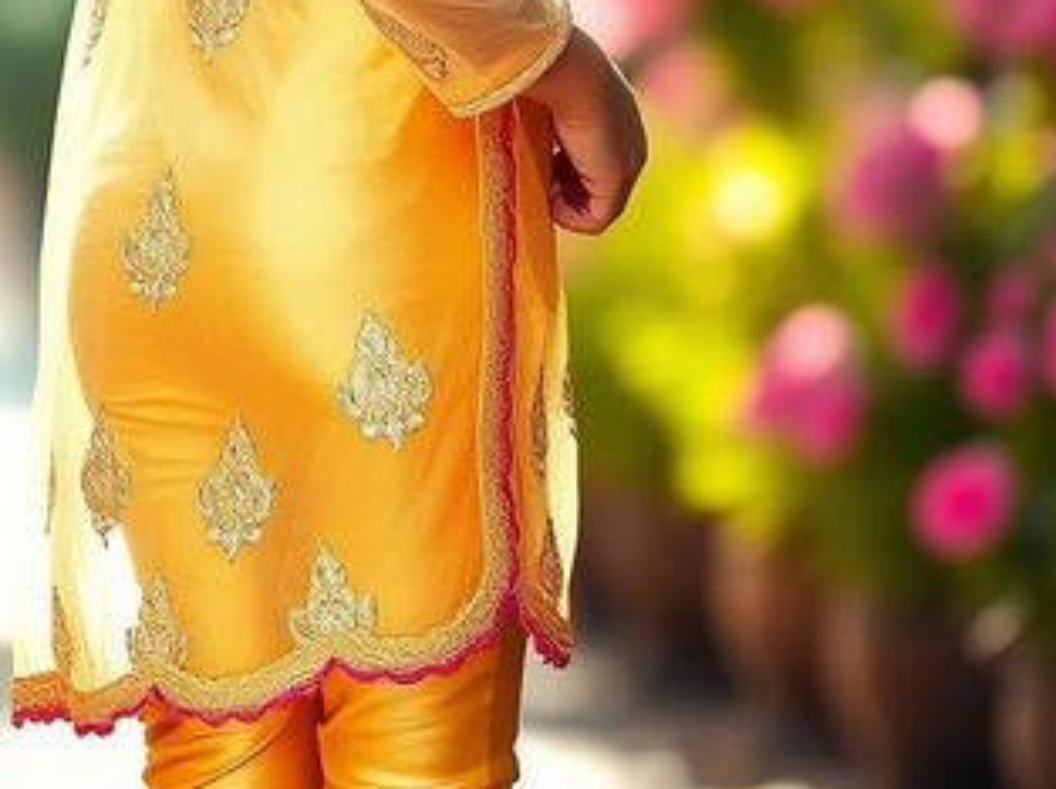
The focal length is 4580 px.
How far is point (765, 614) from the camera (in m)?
8.297
